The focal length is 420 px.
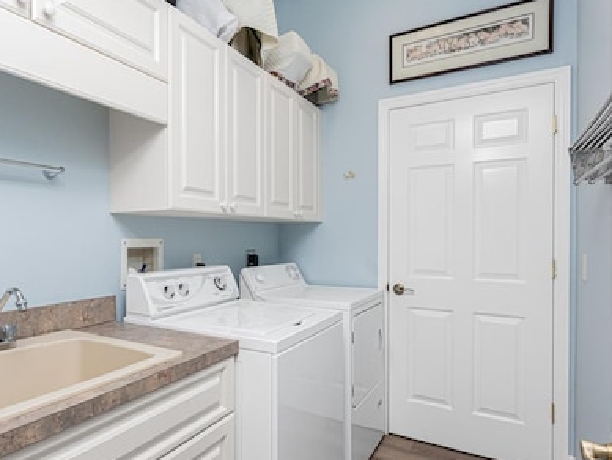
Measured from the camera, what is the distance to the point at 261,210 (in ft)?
7.45

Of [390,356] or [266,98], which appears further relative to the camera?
[390,356]

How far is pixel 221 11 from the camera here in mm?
1863

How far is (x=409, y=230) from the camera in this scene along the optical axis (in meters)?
2.87

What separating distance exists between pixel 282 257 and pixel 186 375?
208 centimetres

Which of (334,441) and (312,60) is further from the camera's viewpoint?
(312,60)

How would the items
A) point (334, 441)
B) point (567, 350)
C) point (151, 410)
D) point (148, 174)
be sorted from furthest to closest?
1. point (567, 350)
2. point (334, 441)
3. point (148, 174)
4. point (151, 410)

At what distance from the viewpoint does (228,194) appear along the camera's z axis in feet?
6.48

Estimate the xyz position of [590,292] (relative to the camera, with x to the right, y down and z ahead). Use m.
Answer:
(1.23, 0.27, 2.14)

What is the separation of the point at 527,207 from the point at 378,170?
853 mm

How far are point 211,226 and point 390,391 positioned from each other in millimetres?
1589

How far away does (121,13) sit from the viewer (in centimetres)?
135

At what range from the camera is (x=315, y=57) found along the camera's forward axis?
2742 mm

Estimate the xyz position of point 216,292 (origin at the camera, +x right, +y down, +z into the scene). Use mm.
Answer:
(-475, 321, 2118)

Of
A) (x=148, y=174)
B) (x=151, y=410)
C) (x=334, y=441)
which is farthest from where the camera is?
(x=334, y=441)

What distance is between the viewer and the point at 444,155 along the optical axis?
279 centimetres

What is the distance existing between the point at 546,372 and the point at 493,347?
266mm

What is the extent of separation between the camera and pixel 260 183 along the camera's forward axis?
7.40 ft

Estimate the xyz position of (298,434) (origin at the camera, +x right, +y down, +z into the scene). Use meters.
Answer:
(-0.04, 0.76, 1.59)

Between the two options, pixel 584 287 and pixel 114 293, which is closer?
pixel 114 293

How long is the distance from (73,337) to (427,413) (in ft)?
7.34

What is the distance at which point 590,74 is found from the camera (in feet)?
7.02

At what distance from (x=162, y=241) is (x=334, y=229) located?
1.36m
